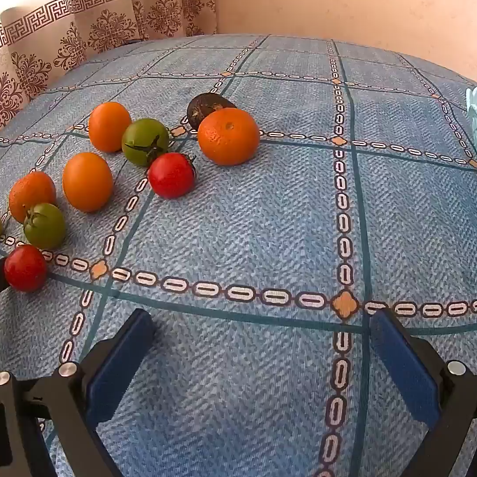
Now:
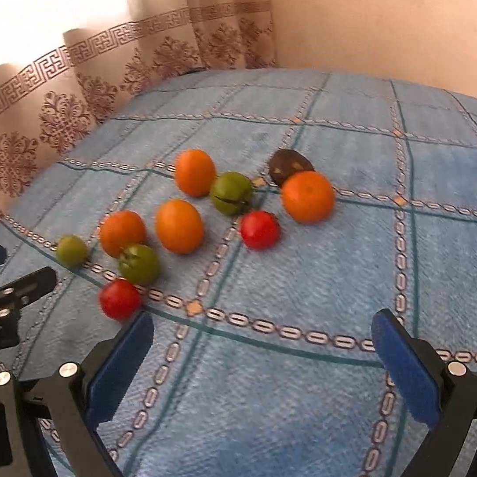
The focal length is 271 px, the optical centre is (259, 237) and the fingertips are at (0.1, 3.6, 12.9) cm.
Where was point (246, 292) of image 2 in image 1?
[156, 245]
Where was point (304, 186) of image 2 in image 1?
[222, 123]
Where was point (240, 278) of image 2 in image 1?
[150, 231]
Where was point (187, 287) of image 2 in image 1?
[93, 247]
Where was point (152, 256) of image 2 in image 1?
[58, 217]
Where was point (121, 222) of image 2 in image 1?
[27, 183]
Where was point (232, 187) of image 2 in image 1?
[143, 132]
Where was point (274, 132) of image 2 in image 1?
[201, 86]
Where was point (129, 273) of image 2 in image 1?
[31, 234]
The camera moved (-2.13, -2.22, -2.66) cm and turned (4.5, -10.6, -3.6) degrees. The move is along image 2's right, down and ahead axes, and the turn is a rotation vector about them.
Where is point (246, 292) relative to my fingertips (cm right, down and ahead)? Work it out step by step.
Same point in image 1: (156, 245)
Lens distortion: too large to triangulate
Depth ≈ 17.0 cm
Right of the camera = (x - centre x) · depth / focal length = (246 - 259) · 17.0 / 271 = -0.8 cm
Down from the camera = (y - centre y) · depth / focal length = (292 - 237) · 17.0 / 271 = 3.5 cm
From the fingertips = (right, down, depth) - fingertips = (-0.8, 3.5, 17.0) - (0.1, 3.6, 12.9) = (-0.9, -0.1, 4.1) cm
If I closed now, would that point be between the fingertips? no
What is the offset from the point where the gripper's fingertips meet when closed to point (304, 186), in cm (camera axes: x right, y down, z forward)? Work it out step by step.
Same point in image 1: (222, 123)
Lens distortion: too large to triangulate
Depth ≈ 18.6 cm
Right of the camera = (x - centre x) · depth / focal length = (304 - 259) · 18.6 / 271 = 3.1 cm
Down from the camera = (y - centre y) · depth / focal length = (186 - 237) · 18.6 / 271 = -3.5 cm
From the fingertips = (right, down, depth) - fingertips = (3.1, -3.5, 18.6) - (0.1, 3.6, 12.9) = (3.0, -7.1, 5.7) cm
If I closed now, would that point be between the fingertips? no
